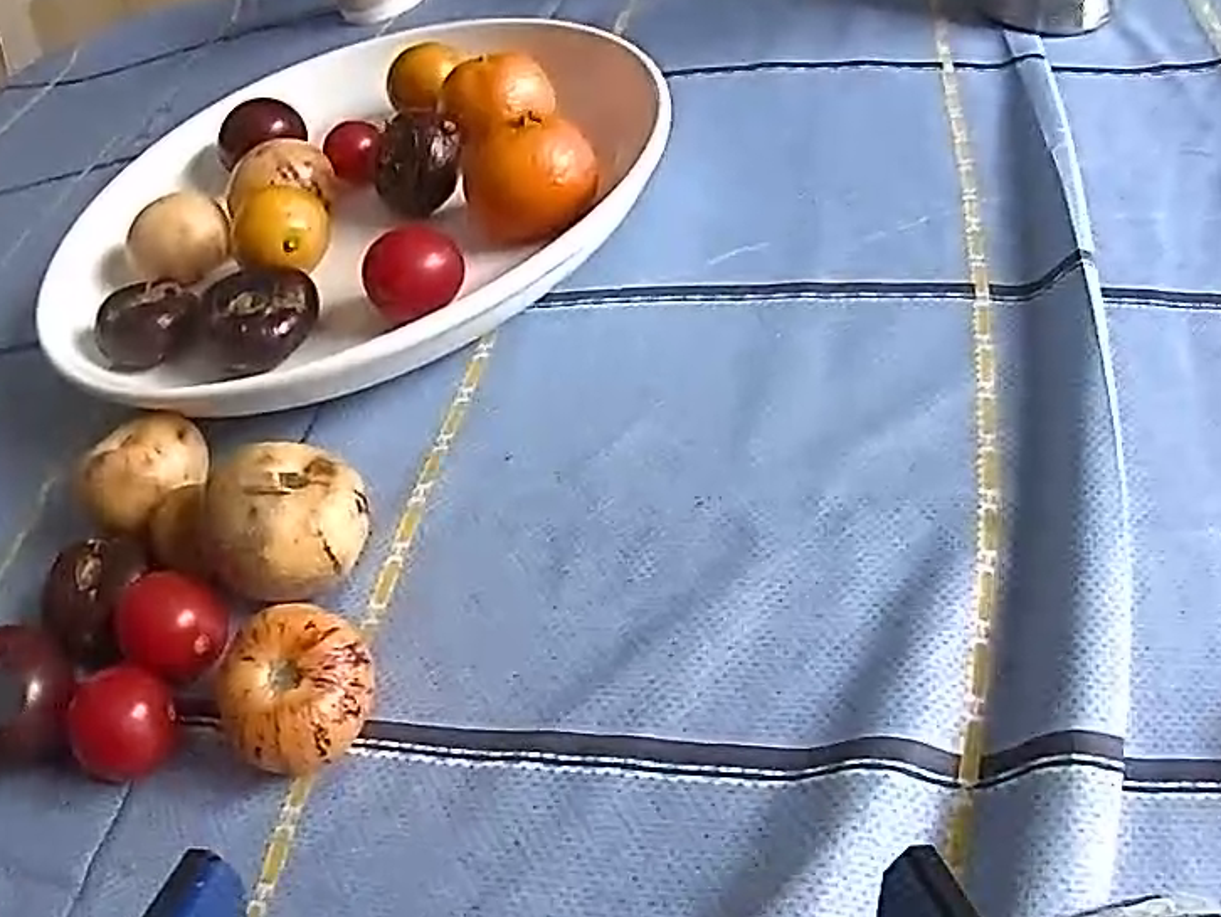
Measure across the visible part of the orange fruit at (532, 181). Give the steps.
Real size ≈ 4.6 cm
Endpoints: (464, 190), (600, 173)
Size in pixels = √((600 − 464)² + (190 − 173)²) = 137 px
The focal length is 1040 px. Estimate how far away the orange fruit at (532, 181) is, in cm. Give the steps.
Distance = focal length × real size ÷ size in pixels = 1040 × 4.6 ÷ 137 = 34.9 cm
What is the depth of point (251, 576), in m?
0.262
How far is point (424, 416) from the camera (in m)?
0.316
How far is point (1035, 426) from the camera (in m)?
0.258
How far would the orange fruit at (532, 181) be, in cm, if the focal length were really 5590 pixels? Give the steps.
Distance = focal length × real size ÷ size in pixels = 5590 × 4.6 ÷ 137 = 187.7 cm
